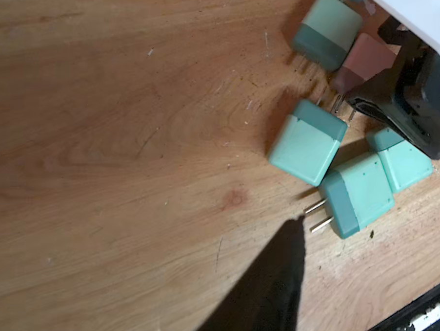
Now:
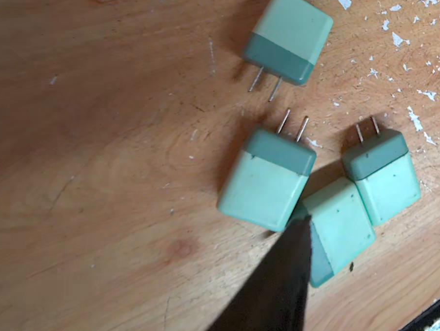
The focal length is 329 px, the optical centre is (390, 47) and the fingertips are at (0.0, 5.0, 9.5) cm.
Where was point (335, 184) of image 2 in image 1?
[360, 156]
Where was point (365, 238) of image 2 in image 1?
[386, 201]
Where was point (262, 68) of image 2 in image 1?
[305, 56]
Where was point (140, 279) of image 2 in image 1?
[200, 220]
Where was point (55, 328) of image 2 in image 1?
[134, 251]
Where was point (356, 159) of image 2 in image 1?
[378, 133]
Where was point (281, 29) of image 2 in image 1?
[323, 21]
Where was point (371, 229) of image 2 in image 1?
[391, 194]
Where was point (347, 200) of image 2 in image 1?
[371, 166]
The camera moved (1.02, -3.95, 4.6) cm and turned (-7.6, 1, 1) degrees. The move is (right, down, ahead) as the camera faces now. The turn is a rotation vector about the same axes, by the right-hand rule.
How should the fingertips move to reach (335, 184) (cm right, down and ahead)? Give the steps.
Same point in image 1: (360, 156)
Lens distortion: small
With the camera's turn undone = (360, 156) rotated by (7.6, -1, -1) degrees = (357, 110)
Disparity in y = 110 - 184 = -74 px
Pixels from centre = 110 - 47 = 63 px
Depth = (focal length * move down - pixels from centre * move ahead) / disparity = (329 * (-3.95) - 63 * 4.6) / (-74) = (-1299.55 - 289.8) / (-74) = -1589.35 / (-74) = 21.5 cm
Right of the camera: about -3.6 cm
Down from the camera: about 8.4 cm
From the fingertips = (right, down, depth) - fingertips = (-3.6, 8.4, 21.5) - (0.0, 5.0, 9.5) = (-3.6, 3.4, 12.0) cm
Between the fingers? no
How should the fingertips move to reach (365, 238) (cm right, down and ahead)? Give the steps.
Same point in image 1: (386, 201)
Lens distortion: small
With the camera's turn undone = (386, 201) rotated by (7.6, -1, -1) degrees = (383, 151)
Disparity in y = 151 - 238 = -87 px
Pixels from centre = 151 - 47 = 104 px
Depth = (focal length * move down - pixels from centre * move ahead) / disparity = (329 * (-3.95) - 104 * 4.6) / (-87) = (-1299.55 - 478.4) / (-87) = -1777.95 / (-87) = 20.4 cm
Right of the camera: about -1.5 cm
Down from the camera: about 11.1 cm
From the fingertips = (right, down, depth) - fingertips = (-1.5, 11.1, 20.4) - (0.0, 5.0, 9.5) = (-1.5, 6.1, 10.9) cm
Between the fingers? no
